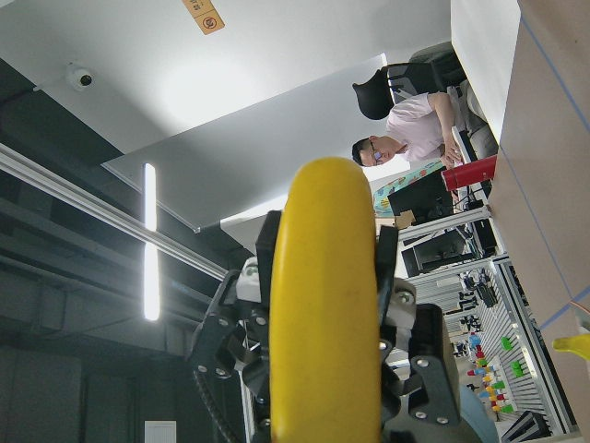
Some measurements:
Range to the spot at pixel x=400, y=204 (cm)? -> Maybe 221.0 cm.
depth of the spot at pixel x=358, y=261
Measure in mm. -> It's about 137 mm away.
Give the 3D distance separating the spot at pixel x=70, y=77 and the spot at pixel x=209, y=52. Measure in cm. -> Just about 96.5 cm.
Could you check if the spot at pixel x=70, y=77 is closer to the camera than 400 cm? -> yes
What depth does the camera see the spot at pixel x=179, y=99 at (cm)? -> Looks like 325.2 cm.
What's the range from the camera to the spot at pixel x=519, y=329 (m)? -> 1.745 m from the camera.
